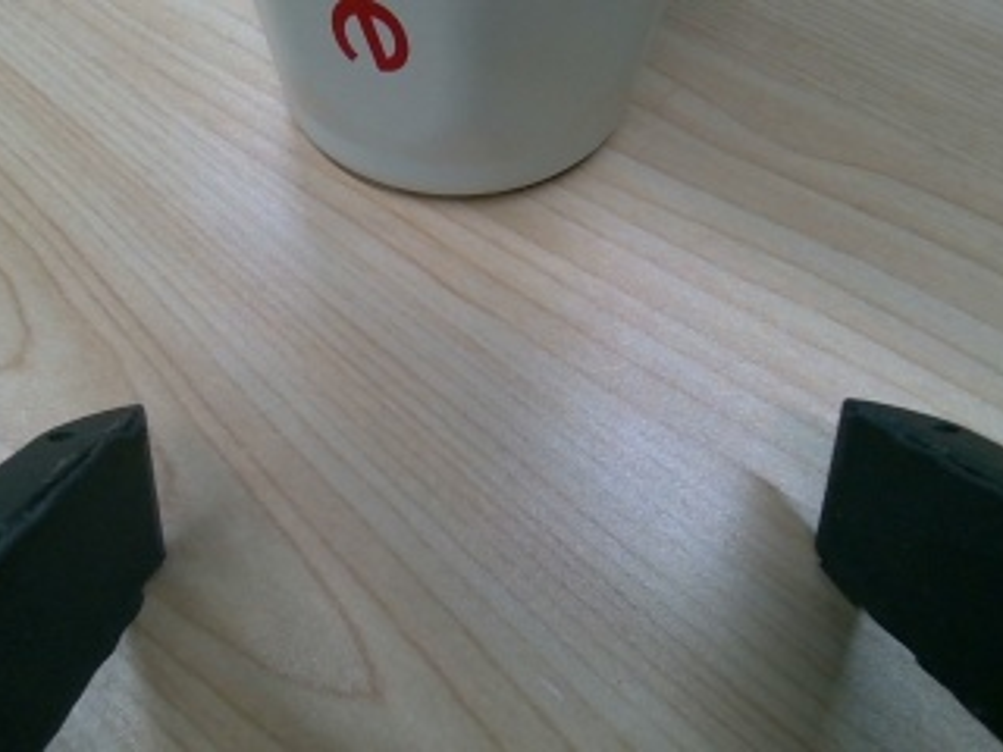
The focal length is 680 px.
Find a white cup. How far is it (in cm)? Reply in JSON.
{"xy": [459, 95], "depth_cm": 9.9}
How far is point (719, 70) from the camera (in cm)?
13.6
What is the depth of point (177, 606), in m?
0.090
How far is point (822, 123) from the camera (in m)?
0.129
